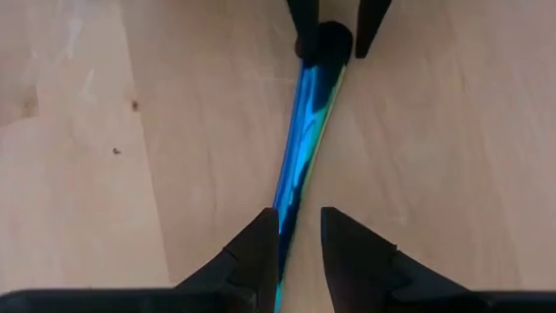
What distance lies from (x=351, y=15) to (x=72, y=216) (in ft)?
0.515

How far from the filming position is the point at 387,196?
0.465 ft

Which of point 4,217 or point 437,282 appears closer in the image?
point 437,282

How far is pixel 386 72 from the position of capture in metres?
0.149

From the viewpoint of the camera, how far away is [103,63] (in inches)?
6.14

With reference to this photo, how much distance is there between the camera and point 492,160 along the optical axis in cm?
14.1

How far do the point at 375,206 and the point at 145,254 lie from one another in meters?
0.103

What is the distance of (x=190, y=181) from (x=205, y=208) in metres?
0.014

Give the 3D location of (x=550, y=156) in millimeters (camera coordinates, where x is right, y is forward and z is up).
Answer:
(116, 140, 0)

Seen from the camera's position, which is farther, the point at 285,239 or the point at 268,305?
the point at 285,239

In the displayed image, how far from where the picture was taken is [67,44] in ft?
0.519

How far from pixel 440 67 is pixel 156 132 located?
0.131 m

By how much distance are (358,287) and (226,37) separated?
12.5cm

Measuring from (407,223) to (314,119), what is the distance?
0.195 feet

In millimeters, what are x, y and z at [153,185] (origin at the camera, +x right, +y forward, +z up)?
(-56, 147, -13)

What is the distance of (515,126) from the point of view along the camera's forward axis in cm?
14.2

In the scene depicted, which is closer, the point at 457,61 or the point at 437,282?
the point at 437,282

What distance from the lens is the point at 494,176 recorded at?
14.0 cm

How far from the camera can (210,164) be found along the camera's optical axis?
14.7cm

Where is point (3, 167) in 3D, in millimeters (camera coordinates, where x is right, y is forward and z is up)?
(-130, 152, -5)

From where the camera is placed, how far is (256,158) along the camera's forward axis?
0.147 metres
